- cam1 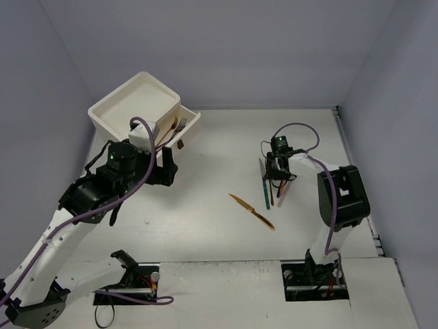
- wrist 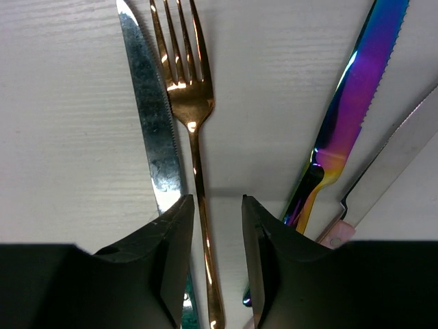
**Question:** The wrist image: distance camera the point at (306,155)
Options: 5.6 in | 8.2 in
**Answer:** 5.6 in

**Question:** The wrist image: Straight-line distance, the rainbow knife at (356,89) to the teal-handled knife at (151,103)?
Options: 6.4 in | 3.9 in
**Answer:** 3.9 in

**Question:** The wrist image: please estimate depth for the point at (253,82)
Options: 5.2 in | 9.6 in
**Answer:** 5.2 in

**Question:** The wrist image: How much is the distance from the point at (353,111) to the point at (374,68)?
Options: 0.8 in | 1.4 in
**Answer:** 0.8 in

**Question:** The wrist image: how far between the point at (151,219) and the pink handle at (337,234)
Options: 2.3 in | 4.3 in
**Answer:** 4.3 in

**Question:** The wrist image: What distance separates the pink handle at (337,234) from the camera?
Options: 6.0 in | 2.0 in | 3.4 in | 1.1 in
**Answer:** 6.0 in

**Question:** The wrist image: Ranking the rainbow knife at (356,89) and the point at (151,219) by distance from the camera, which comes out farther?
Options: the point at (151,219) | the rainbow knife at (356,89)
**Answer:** the point at (151,219)

